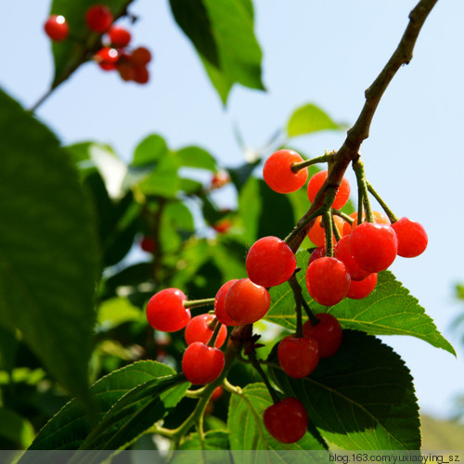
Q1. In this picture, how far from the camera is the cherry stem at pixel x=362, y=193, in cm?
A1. around 24.2 cm

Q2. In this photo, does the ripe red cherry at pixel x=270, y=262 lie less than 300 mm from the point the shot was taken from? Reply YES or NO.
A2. YES

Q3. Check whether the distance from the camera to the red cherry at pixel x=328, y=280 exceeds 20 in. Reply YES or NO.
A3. NO

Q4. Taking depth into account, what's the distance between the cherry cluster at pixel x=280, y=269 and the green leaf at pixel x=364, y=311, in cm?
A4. around 4.3 cm

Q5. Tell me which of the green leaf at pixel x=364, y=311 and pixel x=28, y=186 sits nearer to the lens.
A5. pixel x=28, y=186

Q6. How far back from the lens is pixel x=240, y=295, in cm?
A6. around 23.7 cm

